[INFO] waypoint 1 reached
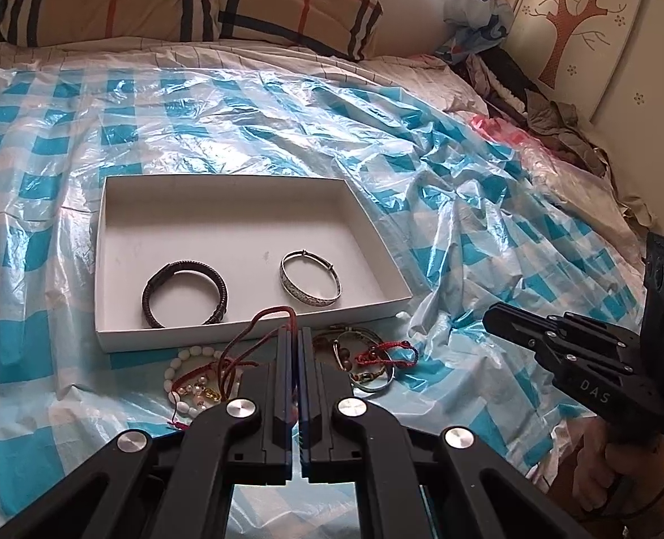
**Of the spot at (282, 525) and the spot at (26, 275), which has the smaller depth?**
spot at (282, 525)

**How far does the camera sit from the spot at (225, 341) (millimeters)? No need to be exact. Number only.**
272

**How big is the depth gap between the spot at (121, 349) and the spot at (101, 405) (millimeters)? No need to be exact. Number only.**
42

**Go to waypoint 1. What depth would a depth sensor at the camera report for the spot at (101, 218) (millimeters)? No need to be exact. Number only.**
264

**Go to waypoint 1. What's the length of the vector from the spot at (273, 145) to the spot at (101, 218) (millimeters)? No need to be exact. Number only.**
315

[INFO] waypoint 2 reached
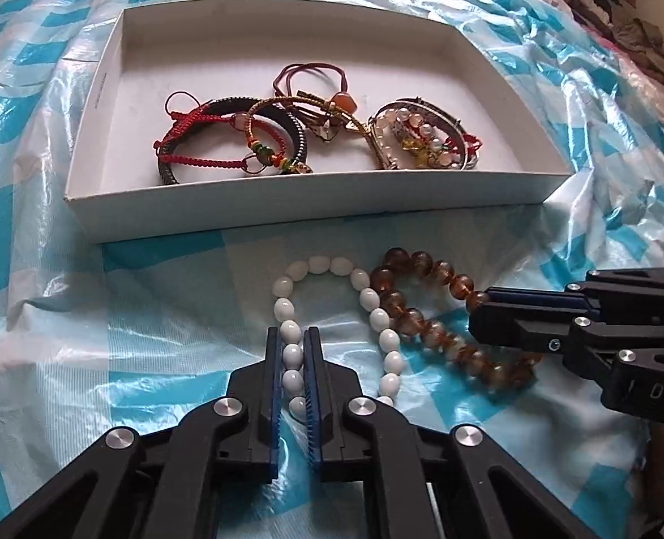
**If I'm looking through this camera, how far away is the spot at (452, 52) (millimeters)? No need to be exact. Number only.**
270

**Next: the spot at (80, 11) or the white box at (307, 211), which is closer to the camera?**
white box at (307, 211)

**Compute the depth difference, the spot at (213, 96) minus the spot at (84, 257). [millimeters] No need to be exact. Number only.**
63

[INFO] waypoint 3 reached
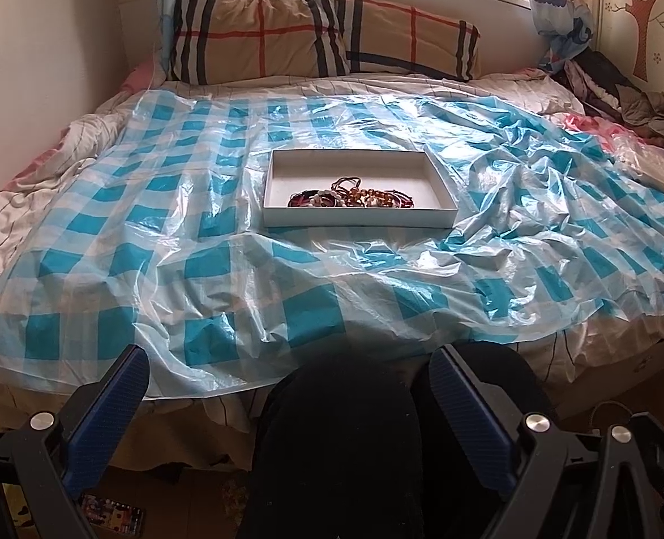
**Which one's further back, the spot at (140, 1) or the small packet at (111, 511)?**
spot at (140, 1)

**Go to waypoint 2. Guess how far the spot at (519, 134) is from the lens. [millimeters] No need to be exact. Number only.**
231

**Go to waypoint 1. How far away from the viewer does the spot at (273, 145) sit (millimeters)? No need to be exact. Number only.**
515

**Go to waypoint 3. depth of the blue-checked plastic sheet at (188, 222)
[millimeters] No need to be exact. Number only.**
487

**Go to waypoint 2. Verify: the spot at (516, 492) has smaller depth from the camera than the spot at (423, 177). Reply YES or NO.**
YES

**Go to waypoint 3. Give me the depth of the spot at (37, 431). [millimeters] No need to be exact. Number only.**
53

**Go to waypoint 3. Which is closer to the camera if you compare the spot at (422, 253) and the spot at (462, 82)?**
spot at (422, 253)

